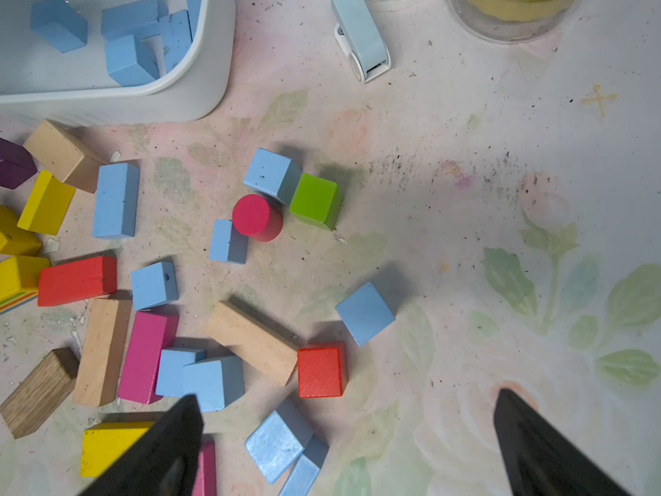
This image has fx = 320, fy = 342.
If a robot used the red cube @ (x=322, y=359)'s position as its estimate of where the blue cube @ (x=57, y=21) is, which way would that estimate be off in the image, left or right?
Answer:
right
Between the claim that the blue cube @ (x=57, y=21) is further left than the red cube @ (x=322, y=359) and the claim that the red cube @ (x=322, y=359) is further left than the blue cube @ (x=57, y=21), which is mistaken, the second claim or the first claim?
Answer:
the second claim
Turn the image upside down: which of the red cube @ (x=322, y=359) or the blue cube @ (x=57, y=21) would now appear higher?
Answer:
the red cube
